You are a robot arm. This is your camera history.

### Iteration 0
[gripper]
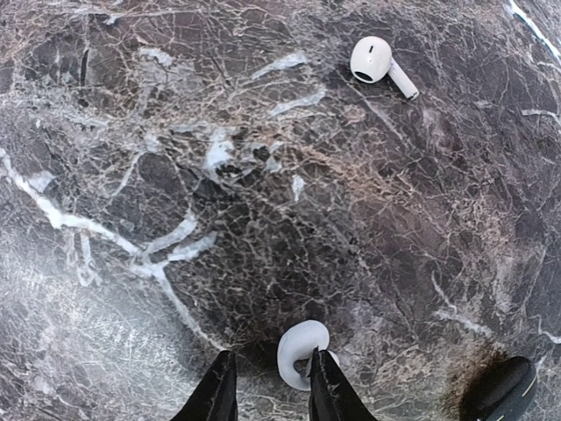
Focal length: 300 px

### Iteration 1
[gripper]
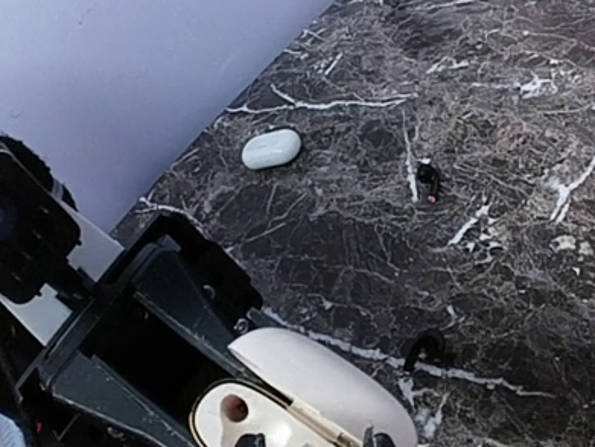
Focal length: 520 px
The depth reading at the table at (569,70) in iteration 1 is 38 centimetres.
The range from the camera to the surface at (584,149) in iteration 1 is 32 centimetres.
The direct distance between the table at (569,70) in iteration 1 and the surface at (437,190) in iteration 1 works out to 16 centimetres.
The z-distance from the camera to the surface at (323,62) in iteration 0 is 11 centimetres.
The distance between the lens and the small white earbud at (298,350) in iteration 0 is 10 centimetres.
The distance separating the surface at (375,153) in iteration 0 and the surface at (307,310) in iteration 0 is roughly 6 centimetres.
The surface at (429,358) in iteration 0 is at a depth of 12 centimetres.
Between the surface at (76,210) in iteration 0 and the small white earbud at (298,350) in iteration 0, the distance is 10 centimetres.
